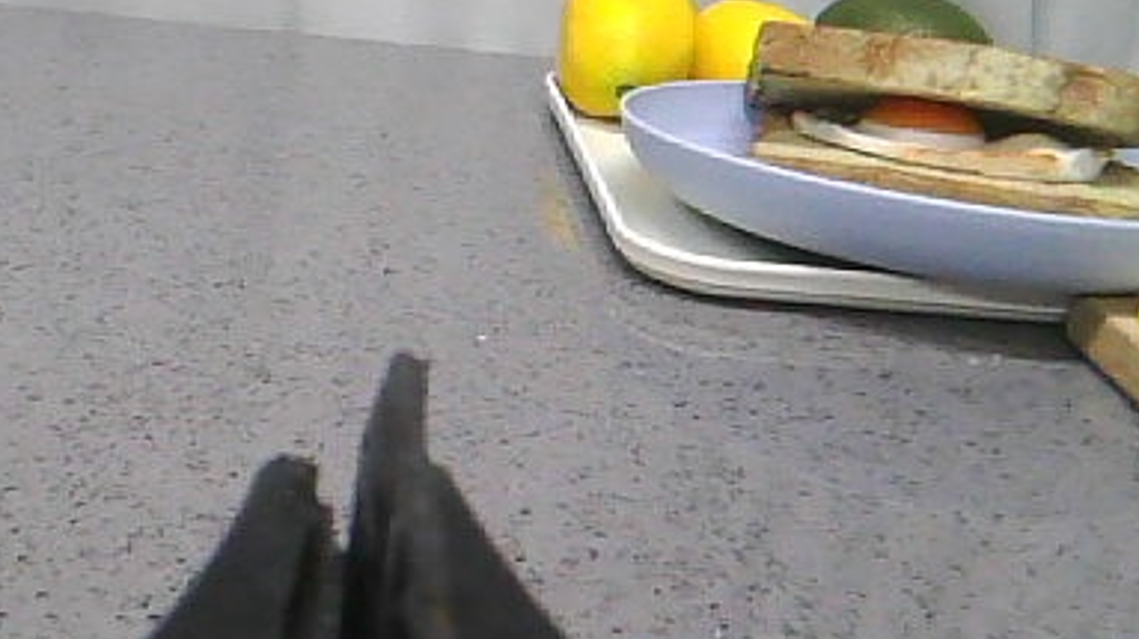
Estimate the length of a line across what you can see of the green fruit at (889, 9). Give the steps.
Real span ≈ 6.2 cm
Edge pixels: (830, 3), (974, 18)
Span in pixels = √((974 − 830)² + (18 − 3)²) = 145 px
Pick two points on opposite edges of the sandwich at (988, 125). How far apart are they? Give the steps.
Real span ≈ 13.7 cm
Edge pixels: (746, 88), (1137, 148)
Span in pixels = √((1137 − 746)² + (148 − 88)²) = 396 px
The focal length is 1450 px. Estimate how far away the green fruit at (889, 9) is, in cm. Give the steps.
Distance = focal length × real span / span in pixels = 1450 × 6.2 / 145 = 62.0 cm
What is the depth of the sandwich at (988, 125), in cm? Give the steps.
Distance = focal length × real span / span in pixels = 1450 × 13.7 / 396 = 50.2 cm
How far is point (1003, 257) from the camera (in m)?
0.429
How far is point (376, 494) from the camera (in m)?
0.116
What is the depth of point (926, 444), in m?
0.383
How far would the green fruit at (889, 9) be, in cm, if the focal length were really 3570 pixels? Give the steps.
Distance = focal length × real span / span in pixels = 3570 × 6.2 / 145 = 152.6 cm
